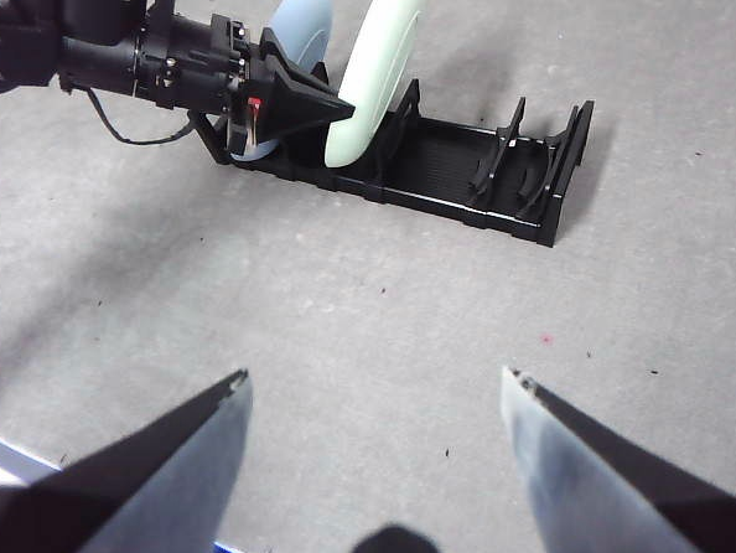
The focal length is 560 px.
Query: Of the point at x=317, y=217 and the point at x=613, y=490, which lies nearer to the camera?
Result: point at x=613, y=490
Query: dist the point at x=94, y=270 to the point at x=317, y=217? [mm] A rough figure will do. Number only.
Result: 247
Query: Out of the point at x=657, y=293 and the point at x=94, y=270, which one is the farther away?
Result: point at x=94, y=270
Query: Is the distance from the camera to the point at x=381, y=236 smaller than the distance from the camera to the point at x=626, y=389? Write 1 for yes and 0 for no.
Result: 0
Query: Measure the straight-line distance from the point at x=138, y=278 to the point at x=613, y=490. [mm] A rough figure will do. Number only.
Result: 587
